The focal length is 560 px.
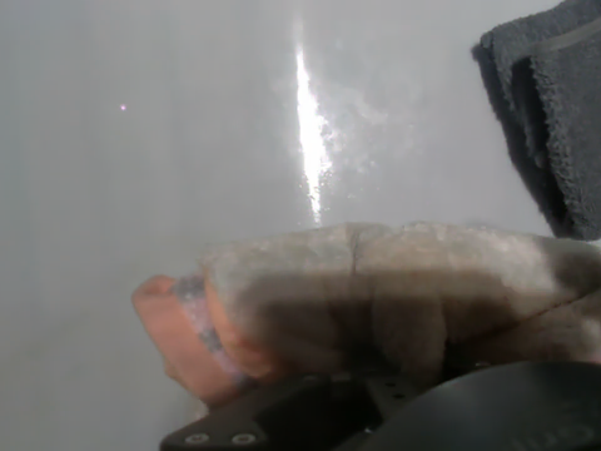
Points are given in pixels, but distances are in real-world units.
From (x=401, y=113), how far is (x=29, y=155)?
0.681 feet

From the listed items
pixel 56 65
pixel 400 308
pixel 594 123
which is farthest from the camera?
pixel 56 65

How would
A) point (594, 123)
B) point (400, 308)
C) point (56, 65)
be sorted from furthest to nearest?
1. point (56, 65)
2. point (594, 123)
3. point (400, 308)

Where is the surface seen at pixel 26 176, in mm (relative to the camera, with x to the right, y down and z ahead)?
(-152, -27, 318)

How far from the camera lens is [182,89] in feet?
1.035

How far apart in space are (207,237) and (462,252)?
0.614ft

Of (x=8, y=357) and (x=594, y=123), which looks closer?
(x=594, y=123)

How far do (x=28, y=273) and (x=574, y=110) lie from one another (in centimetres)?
29.7

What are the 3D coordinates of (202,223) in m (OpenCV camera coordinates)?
(-0.055, -0.001, 0.318)

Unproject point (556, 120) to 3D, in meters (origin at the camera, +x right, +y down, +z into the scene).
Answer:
(0.120, -0.049, 0.266)

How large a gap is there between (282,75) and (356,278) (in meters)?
0.183

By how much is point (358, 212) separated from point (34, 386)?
0.680 feet

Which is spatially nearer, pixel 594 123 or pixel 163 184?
pixel 594 123

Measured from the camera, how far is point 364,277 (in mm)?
161

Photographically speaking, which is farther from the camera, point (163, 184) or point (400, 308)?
point (163, 184)

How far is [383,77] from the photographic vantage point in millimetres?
314

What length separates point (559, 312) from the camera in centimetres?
15.3

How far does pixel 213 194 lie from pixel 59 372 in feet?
0.435

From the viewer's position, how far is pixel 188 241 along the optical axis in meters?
0.318

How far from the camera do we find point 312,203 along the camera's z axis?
317 mm

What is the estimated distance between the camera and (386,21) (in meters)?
0.313

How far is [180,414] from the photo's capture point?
1.055 feet

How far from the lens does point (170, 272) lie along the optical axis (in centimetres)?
31.9
